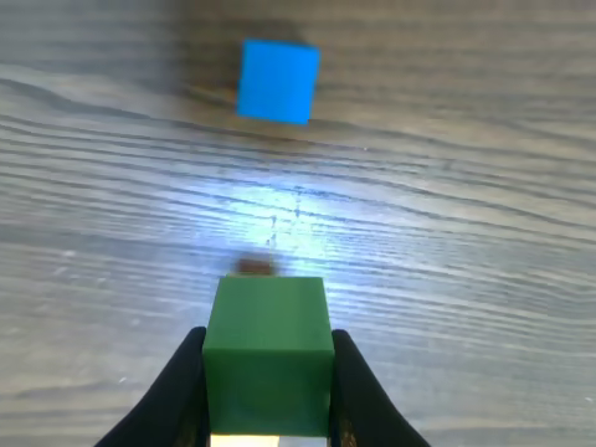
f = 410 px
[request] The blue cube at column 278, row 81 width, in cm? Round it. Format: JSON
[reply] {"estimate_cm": 3}
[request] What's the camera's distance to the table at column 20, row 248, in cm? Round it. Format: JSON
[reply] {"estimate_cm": 20}
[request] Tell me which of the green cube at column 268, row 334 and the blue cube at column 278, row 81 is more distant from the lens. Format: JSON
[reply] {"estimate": "blue cube"}
